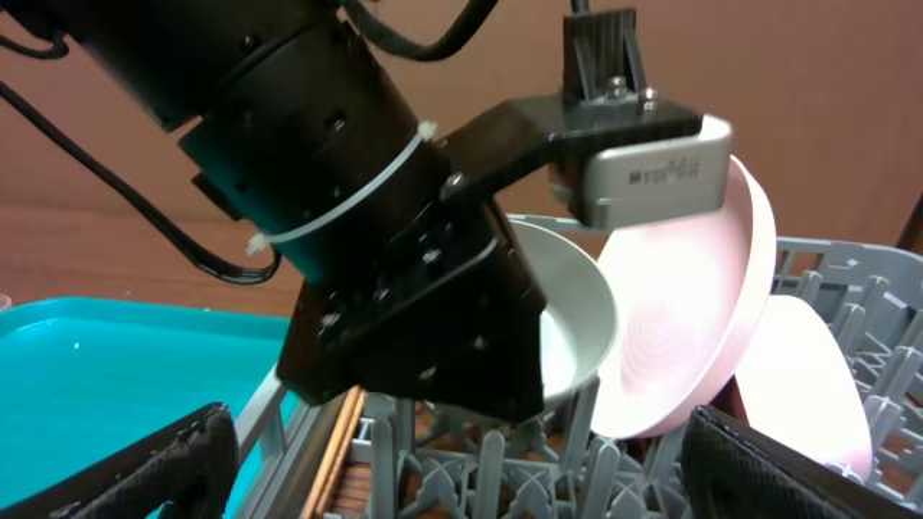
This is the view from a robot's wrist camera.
<question>Is the target, the pink bowl at (687, 265), left or right of where the fingers are?</question>
<answer>right</answer>
<question>If the hand keeps moving straight where it points, how far until the fingertips are level with the pink bowl at (687, 265)?</question>
<answer>18.9 centimeters</answer>
